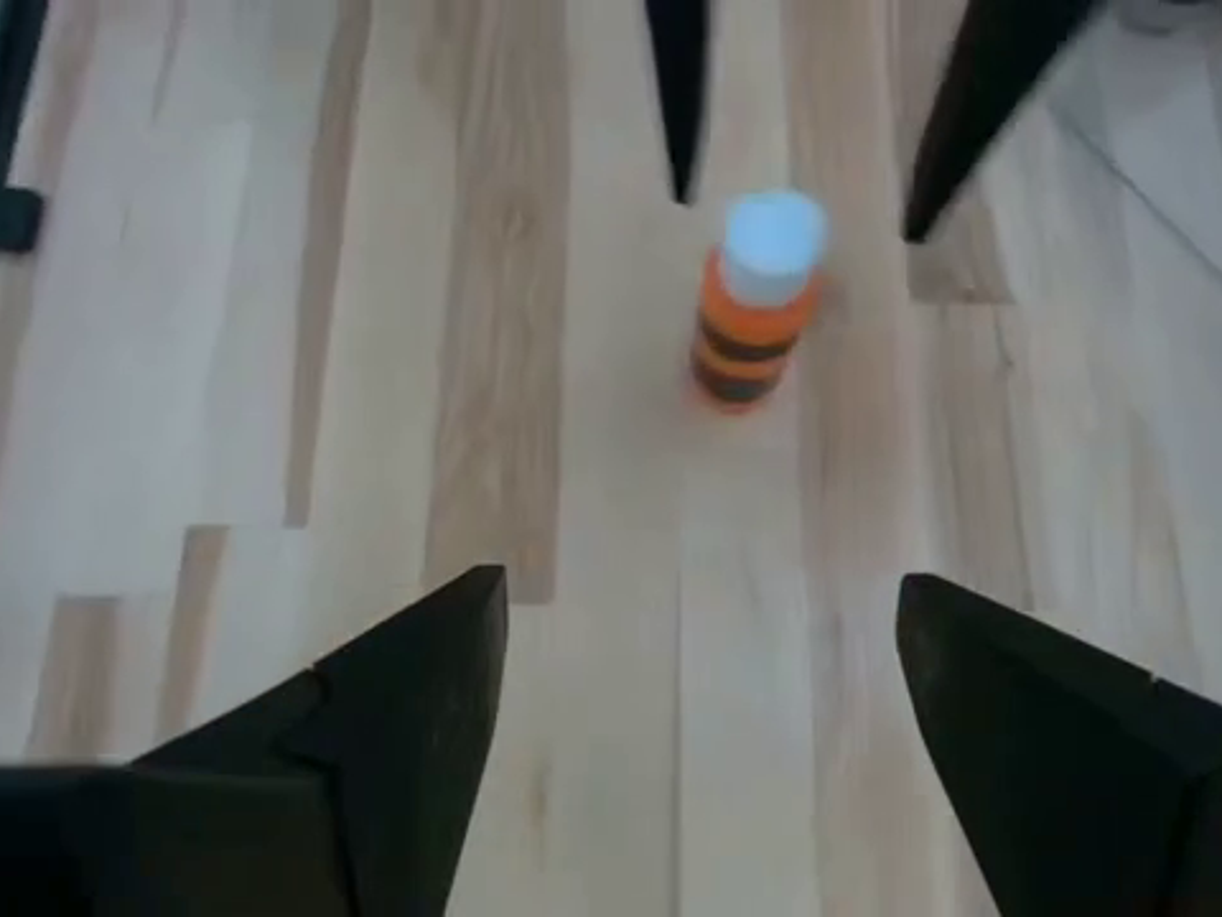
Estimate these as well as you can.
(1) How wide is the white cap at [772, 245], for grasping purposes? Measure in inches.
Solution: 1.0 inches
